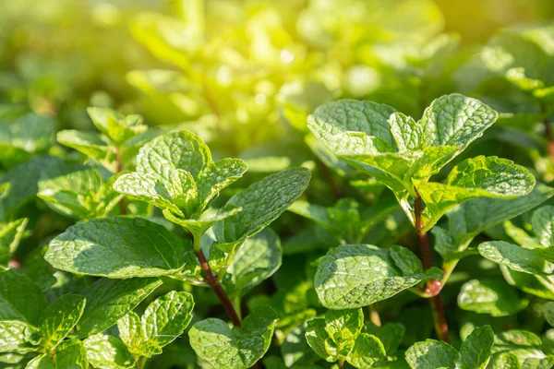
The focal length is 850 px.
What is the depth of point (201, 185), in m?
0.261
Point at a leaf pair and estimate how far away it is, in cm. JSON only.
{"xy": [419, 151], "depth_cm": 24.3}
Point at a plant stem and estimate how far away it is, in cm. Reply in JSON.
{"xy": [434, 282], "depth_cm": 26.8}
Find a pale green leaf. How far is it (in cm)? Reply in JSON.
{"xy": [118, 248], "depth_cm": 25.9}
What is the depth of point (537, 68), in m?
0.341
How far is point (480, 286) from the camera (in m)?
0.287
